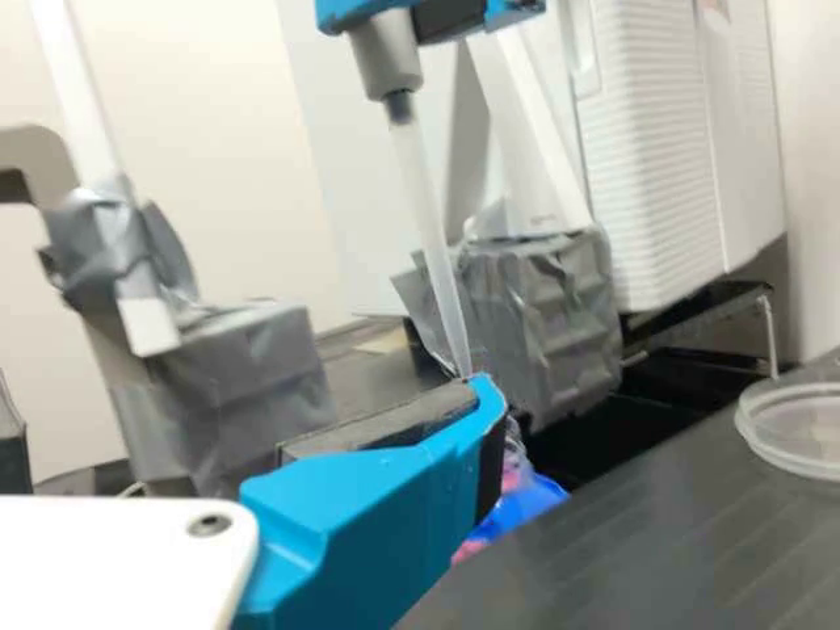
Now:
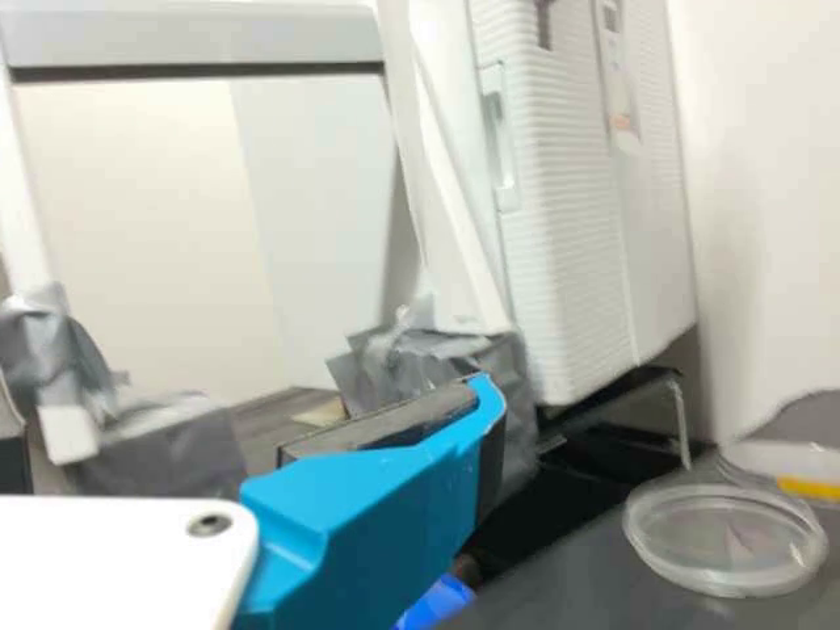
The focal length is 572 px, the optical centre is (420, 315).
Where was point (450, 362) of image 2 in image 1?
[530, 261]
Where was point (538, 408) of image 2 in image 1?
[622, 316]
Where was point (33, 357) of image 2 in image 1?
[107, 248]
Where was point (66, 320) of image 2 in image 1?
[136, 212]
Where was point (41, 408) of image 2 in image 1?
[120, 301]
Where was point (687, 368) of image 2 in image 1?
[775, 282]
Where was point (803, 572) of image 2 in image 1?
out of view
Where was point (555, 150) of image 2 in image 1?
[640, 24]
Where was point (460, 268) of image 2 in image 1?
[535, 162]
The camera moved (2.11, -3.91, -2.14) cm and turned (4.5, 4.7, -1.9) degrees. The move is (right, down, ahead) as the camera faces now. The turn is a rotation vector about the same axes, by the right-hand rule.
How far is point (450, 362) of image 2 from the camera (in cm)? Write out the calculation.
Match in image 1: (530, 261)
Lens distortion: small
Without the rotation = (530, 261) rotated by (-4.5, -4.7, 1.9) degrees = (483, 309)
Shift in y = 309 - 362 = -53 px
Pixels from centre = 309 - 315 = -6 px
Depth = (focal length × move down - pixels from centre × move ahead) / shift = (572 × (-3.91) - (-6) × (-2.14)) / (-53) = (-2236.52 - 12.84) / (-53) = -2249.36 / (-53) = 42.4 cm
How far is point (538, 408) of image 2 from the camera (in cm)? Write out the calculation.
Match in image 1: (622, 316)
Lens distortion: small
Without the rotation = (622, 316) rotated by (-4.5, -4.7, 1.9) degrees = (570, 366)
Shift in y = 366 - 408 = -42 px
Pixels from centre = 366 - 315 = 51 px
Depth = (focal length × move down - pixels from centre × move ahead) / shift = (572 × (-3.91) - 51 × (-2.14)) / (-42) = (-2236.52 - (-109.14)) / (-42) = -2127.38 / (-42) = 50.7 cm
